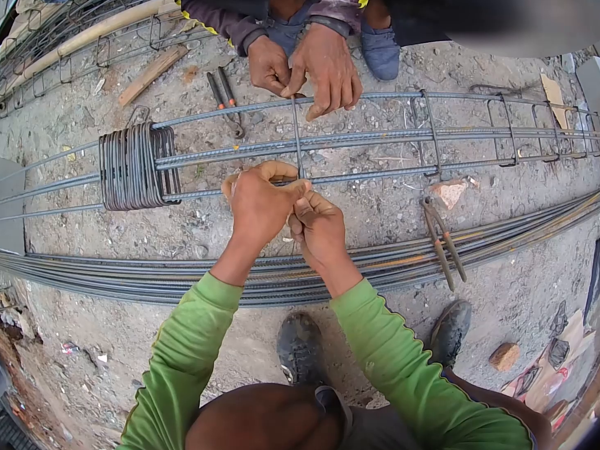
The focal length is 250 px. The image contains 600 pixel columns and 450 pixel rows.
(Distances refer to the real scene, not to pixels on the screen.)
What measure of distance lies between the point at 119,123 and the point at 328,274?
2.308ft

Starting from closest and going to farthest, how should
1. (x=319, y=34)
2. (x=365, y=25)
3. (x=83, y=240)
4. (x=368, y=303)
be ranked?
(x=319, y=34) < (x=368, y=303) < (x=365, y=25) < (x=83, y=240)

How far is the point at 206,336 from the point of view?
0.275 m

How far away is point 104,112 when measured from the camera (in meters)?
0.552

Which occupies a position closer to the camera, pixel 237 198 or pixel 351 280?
pixel 237 198

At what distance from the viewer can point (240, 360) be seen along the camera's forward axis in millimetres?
547

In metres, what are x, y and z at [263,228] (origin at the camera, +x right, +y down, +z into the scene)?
(-0.043, 0.004, 0.298)

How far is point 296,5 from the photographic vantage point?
0.403 m

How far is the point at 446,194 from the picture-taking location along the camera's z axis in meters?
0.515

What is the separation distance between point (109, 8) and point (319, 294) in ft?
4.311

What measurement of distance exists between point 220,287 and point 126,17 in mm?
895

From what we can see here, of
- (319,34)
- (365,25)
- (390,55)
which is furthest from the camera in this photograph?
(390,55)

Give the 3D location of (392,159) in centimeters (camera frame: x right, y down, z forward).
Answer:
(22.3, -15.1, 56.0)

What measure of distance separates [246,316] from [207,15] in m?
0.644

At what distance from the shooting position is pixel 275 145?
358 millimetres

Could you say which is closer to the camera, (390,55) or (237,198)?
(237,198)

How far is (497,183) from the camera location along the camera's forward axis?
1.748 feet

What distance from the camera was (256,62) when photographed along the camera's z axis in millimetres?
344

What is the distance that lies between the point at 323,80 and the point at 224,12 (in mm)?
242

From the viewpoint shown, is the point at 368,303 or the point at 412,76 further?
the point at 412,76

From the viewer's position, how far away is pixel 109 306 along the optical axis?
1.866ft

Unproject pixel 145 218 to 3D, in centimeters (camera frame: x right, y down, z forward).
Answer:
(-39.5, -0.5, 56.1)

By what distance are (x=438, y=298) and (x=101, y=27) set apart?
52.70 inches
